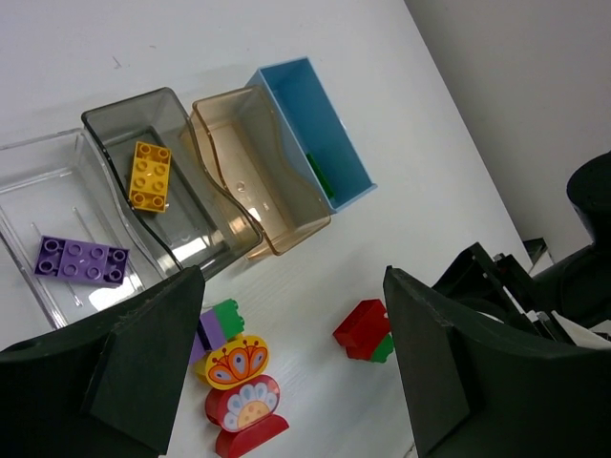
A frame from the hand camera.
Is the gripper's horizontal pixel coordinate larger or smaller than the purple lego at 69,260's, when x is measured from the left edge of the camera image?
larger
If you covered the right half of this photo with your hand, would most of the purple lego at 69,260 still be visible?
yes
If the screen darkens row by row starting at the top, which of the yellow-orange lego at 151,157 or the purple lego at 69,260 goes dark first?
the yellow-orange lego
